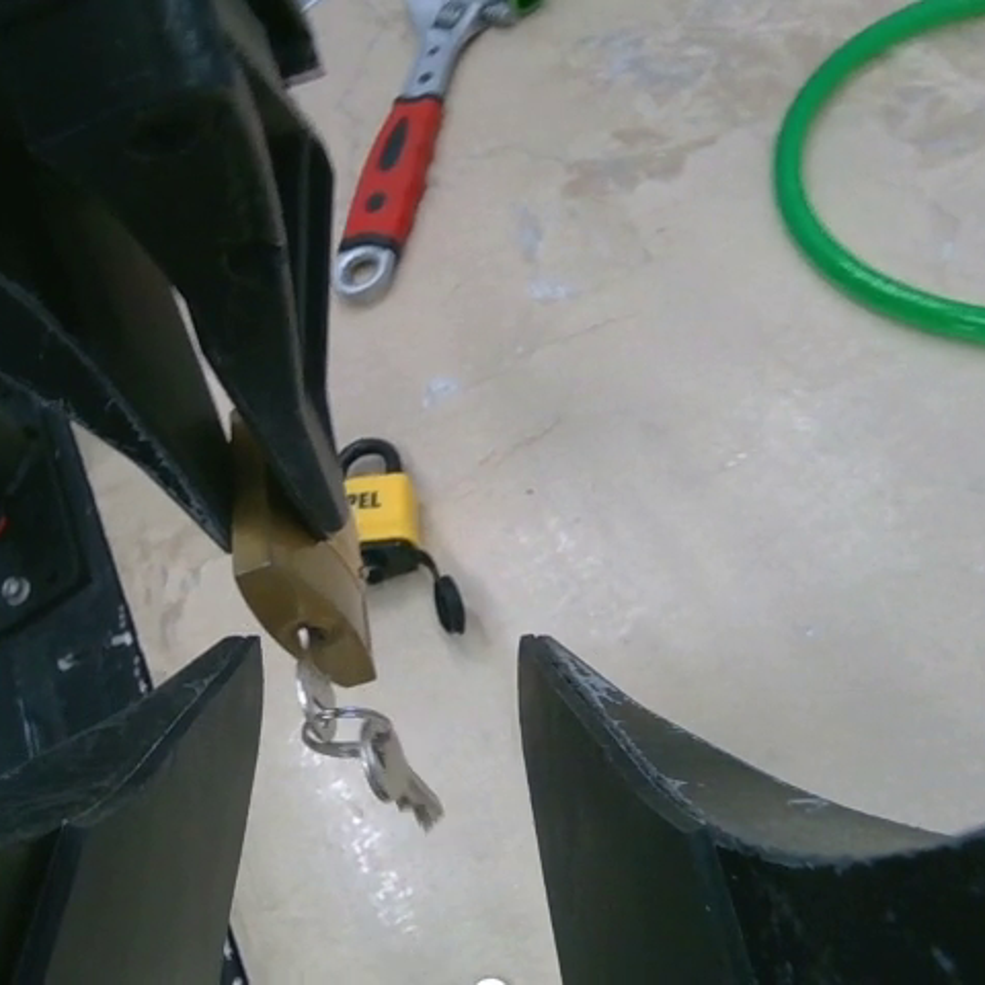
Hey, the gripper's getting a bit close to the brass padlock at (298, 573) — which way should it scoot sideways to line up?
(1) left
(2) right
1
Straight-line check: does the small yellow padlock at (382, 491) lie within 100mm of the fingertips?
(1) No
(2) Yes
1
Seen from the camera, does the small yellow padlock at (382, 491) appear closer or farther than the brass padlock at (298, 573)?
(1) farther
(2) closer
1
